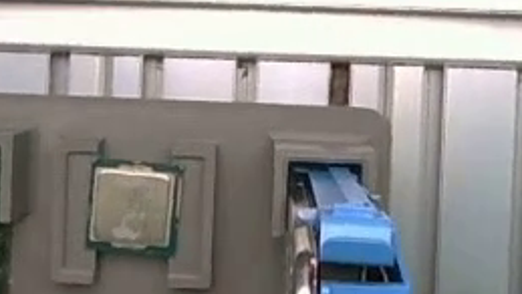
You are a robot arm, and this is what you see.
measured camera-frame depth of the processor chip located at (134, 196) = 31.9 cm.
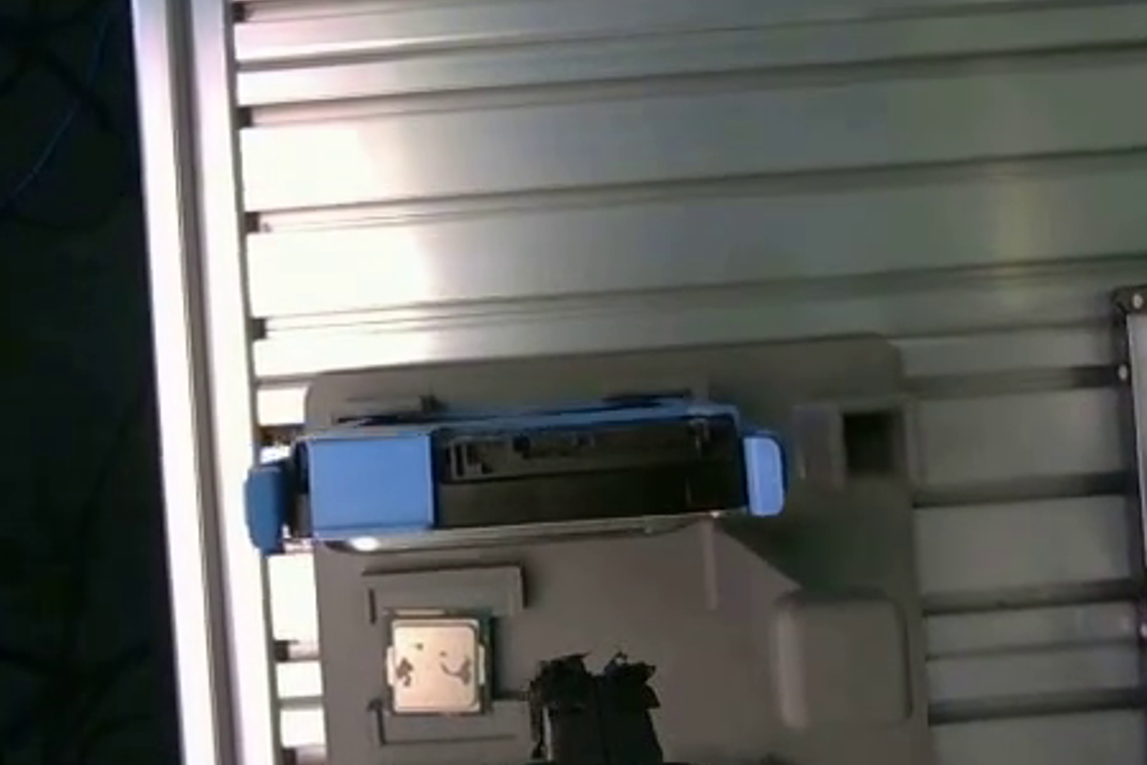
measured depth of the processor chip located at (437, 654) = 35.0 cm.
